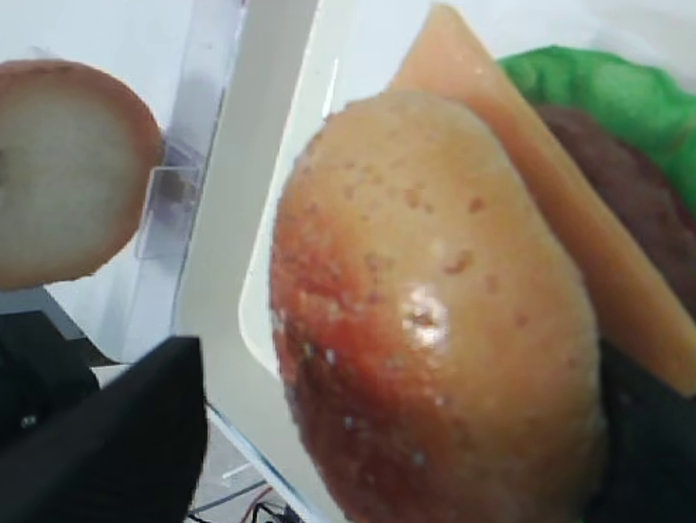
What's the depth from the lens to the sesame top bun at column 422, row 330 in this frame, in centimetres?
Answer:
Roughly 9.1 centimetres.
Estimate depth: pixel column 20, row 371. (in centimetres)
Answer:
Estimated at 41.6 centimetres.
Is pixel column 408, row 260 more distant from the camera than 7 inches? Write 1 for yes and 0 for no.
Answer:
0
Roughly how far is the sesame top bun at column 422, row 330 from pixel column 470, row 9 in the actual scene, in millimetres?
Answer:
That's roughly 138 millimetres.
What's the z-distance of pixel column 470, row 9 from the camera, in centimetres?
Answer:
About 19.9 centimetres from the camera.
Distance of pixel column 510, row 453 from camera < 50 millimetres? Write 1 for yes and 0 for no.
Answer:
0
